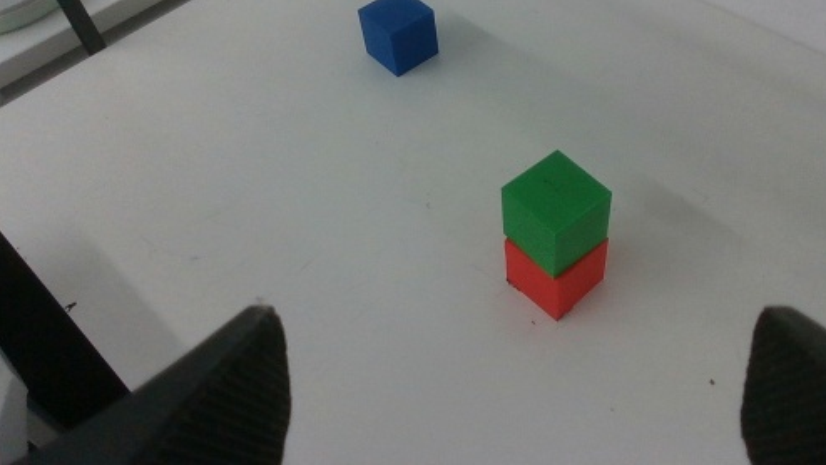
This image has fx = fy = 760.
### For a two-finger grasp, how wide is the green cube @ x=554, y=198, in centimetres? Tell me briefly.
Something like 6.8 cm.

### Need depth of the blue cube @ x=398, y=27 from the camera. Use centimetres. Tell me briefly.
About 65.7 cm.

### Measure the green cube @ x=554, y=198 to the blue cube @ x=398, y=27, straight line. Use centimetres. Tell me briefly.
I'd say 26.1 cm.

